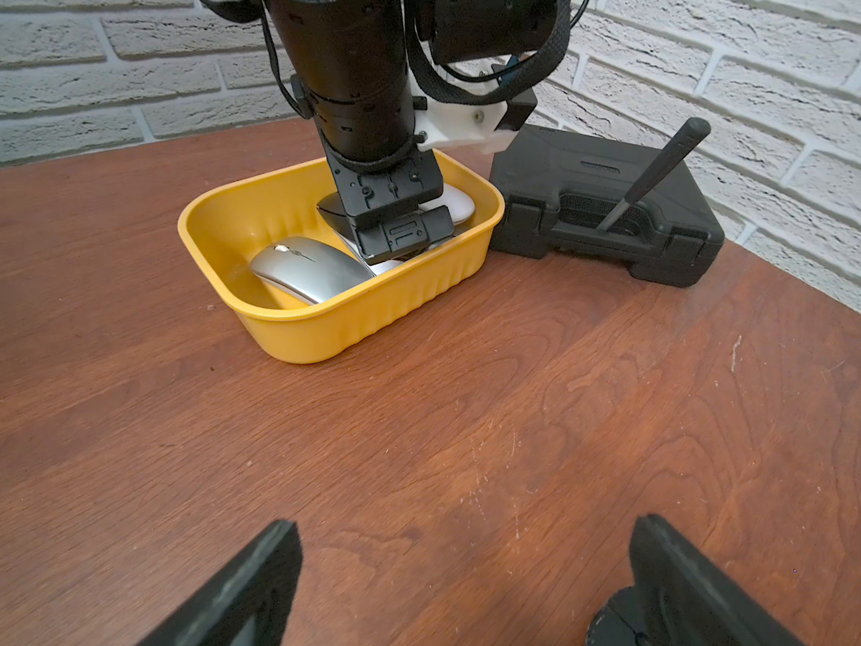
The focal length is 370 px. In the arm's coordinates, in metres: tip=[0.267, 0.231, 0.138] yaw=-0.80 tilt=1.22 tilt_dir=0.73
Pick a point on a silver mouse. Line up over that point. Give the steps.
Silver mouse: pixel (314, 271)
Spot straight below the gripper: (439, 622)
Gap right in the image: about -0.118 m
Gap up in the image: about 0.213 m
Image right, in the arm's axes = (cos(yaw), sin(yaw)) = (cos(-0.80), sin(-0.80)) = (0.697, -0.717)
Image up, in the arm's axes = (-sin(yaw), cos(yaw)) = (0.717, 0.697)
Move = gap right * image right + gap up * image up = -0.118 * (0.697, -0.717) + 0.213 * (0.717, 0.697) = (0.070, 0.233) m
Target = tip + move = (0.267, 0.231) + (0.070, 0.233) = (0.337, 0.464) m
Distance to move = sqrt(0.070^2 + 0.233^2) = 0.243 m
Lined up already (within 0.02 m)? 0.243 >= 0.02, so no
